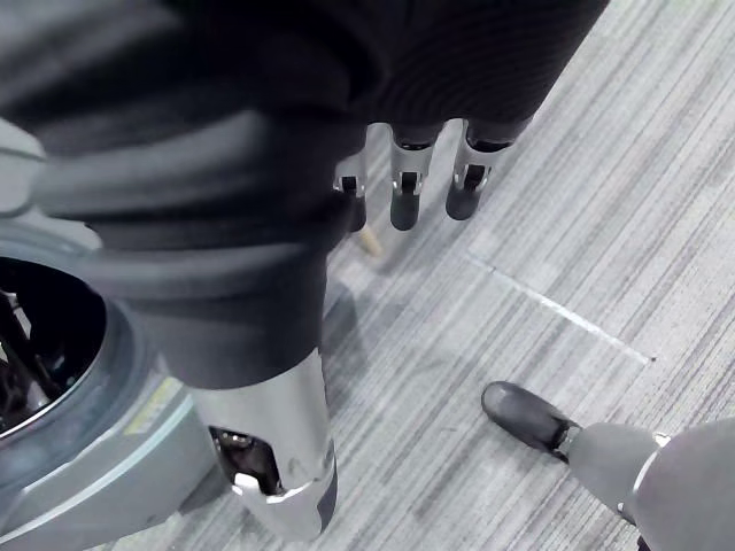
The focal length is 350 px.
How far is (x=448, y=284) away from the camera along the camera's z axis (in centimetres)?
62.2

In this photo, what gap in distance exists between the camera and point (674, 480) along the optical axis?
202mm

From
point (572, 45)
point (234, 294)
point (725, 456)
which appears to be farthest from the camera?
point (725, 456)

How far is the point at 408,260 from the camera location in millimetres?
659

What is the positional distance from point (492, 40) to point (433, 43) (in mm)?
12

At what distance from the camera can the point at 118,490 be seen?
48.1 cm

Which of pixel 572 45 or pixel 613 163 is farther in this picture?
pixel 613 163

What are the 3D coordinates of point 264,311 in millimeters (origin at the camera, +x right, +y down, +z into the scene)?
(-14, 3, 52)

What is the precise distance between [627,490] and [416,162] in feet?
0.951

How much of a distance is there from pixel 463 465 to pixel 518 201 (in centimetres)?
45.7

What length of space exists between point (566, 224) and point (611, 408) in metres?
0.295

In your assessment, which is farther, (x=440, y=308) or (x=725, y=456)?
(x=440, y=308)

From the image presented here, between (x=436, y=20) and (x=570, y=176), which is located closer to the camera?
(x=436, y=20)

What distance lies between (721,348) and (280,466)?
0.675 m

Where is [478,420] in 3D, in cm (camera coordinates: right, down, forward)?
(19.1, 20.9, 55.2)

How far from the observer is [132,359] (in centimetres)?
40.9

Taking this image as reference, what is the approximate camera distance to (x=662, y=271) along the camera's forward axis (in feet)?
1.730

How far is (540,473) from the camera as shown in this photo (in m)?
0.511

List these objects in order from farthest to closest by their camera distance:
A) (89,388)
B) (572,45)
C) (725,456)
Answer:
1. (89,388)
2. (725,456)
3. (572,45)

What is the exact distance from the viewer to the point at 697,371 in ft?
1.585

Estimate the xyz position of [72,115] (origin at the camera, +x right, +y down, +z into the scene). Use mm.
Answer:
(-33, -20, 40)

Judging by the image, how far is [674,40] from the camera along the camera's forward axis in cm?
60.6

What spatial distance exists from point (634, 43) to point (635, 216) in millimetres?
352
